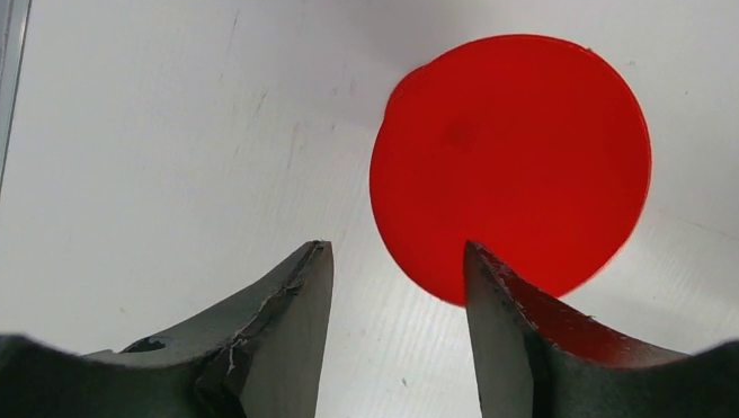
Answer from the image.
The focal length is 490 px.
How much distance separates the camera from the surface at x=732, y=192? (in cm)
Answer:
30.8 centimeters
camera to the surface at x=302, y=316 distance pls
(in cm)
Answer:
10.8 centimeters
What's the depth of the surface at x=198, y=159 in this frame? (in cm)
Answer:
33.0 centimeters
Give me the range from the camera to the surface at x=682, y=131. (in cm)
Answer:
30.2 centimeters
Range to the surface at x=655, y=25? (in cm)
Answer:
28.9 centimeters
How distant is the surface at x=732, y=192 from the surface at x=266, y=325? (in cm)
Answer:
34.4 centimeters
